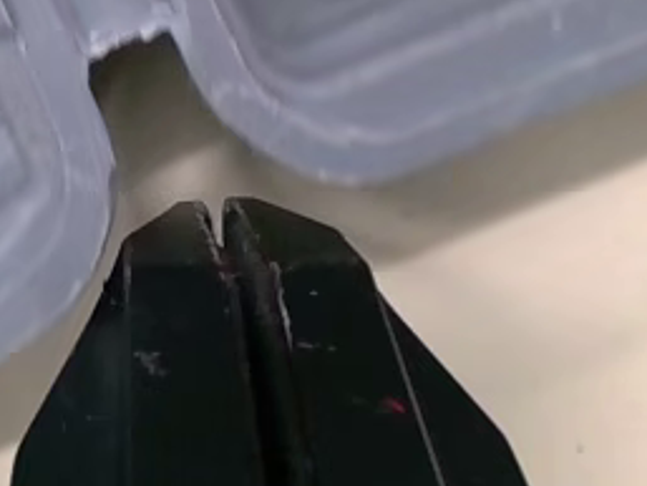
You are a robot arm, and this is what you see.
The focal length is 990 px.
Prompt: From the camera's point of view, is the spot at pixel (x=602, y=152) more than 200 mm away?
Response: no

Prompt: From the camera's point of view, is the spot at pixel (x=613, y=389) more than 70 mm away?
Response: yes

Prompt: From the camera's point of view, is the spot at pixel (x=217, y=104) more than 140 mm away?
Response: no

Prompt: From the camera's point of view, is the spot at pixel (x=268, y=39) more than 40 mm away?
Response: yes

Prompt: From the camera's point of view, is the spot at pixel (x=562, y=49) more than 45 mm away?
Response: yes

